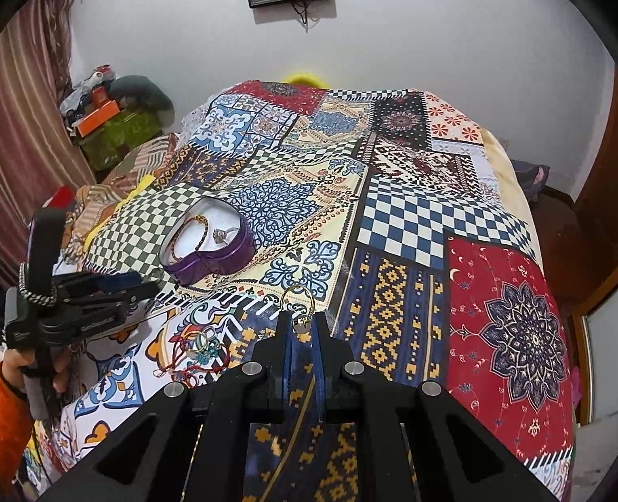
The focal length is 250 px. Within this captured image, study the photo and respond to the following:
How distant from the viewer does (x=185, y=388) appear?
0.207 feet

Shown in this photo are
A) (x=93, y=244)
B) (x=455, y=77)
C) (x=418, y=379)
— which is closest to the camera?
(x=418, y=379)

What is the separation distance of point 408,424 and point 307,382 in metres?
0.081

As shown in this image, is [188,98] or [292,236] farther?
[188,98]

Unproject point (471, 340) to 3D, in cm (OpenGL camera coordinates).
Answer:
(12.4, -6.6, -15.2)

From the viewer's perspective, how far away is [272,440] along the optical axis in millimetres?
109

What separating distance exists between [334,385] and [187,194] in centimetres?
37.1

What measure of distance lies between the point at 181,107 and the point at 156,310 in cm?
162.9

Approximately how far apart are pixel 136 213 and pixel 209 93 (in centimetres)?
132.9

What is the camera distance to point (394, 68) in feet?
3.164

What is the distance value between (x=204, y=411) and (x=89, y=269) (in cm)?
38.7

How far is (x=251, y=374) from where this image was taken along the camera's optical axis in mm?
73

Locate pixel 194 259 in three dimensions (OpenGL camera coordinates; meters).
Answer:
(-0.109, -0.008, -0.221)

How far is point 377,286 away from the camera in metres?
0.187

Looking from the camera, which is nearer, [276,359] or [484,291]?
[276,359]

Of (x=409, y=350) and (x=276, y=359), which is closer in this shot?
(x=276, y=359)

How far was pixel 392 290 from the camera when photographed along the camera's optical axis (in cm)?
18.9

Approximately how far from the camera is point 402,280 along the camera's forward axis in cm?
19.4

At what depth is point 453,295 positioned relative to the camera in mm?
181

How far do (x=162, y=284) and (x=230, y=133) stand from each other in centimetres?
37.5

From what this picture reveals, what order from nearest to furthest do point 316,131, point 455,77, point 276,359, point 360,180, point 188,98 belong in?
point 276,359 → point 360,180 → point 316,131 → point 455,77 → point 188,98

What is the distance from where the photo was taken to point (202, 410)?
6.0 cm

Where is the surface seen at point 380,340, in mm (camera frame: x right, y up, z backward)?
(48, -59, -153)
